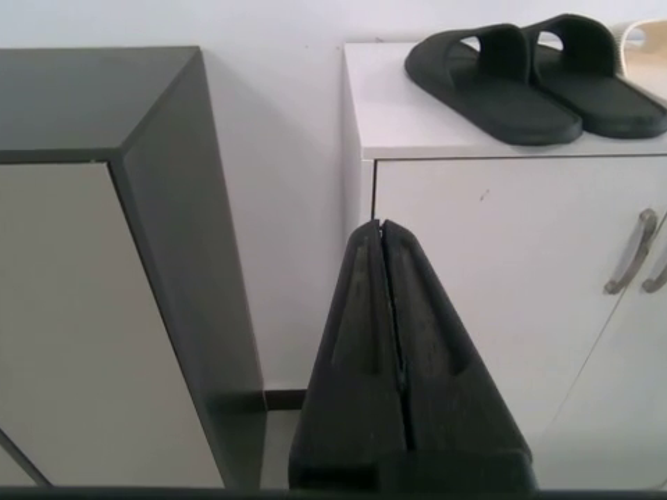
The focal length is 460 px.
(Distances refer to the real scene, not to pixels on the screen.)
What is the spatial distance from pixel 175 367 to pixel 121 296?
0.104m

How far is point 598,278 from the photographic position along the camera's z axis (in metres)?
0.417

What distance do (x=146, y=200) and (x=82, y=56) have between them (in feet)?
0.700

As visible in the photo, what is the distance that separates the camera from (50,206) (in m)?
0.337

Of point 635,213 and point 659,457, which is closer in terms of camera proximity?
point 635,213

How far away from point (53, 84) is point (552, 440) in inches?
27.86

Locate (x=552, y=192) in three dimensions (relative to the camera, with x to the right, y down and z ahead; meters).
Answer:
(0.175, -0.046, 0.357)

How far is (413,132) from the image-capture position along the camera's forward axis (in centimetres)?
33.7

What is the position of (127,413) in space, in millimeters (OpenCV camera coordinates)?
(-228, 181, 502)

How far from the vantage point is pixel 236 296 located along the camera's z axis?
0.661m

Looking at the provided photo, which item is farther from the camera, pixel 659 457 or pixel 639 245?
pixel 659 457

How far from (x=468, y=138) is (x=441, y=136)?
2.1 cm

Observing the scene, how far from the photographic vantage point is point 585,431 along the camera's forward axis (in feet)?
1.944

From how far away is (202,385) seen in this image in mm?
487

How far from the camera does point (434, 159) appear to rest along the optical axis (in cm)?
33.3

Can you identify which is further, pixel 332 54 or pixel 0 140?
pixel 332 54

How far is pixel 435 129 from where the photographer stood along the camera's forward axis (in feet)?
1.119

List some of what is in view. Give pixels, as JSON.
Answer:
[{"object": "black slippers", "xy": [541, 77]}]
